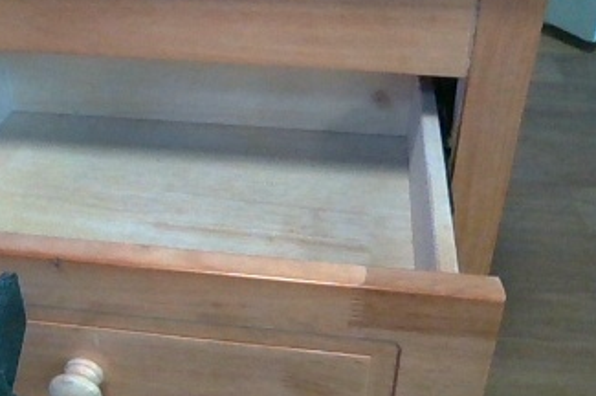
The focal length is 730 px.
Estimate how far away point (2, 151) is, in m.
0.569
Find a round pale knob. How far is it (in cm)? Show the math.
Pixel: (74, 389)
Edges: (50, 386), (99, 386)
Size in the image = 99 - 50 = 49 px
Real size ≈ 2.2 cm
Depth = focal length * real size / size in the image = 730 * 2.2 / 49 = 32.8 cm
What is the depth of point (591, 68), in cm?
128.9
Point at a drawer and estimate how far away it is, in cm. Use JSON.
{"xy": [224, 237], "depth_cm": 48.4}
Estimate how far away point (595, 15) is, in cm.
131.7
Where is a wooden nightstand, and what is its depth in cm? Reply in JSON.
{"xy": [217, 13], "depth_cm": 43.8}
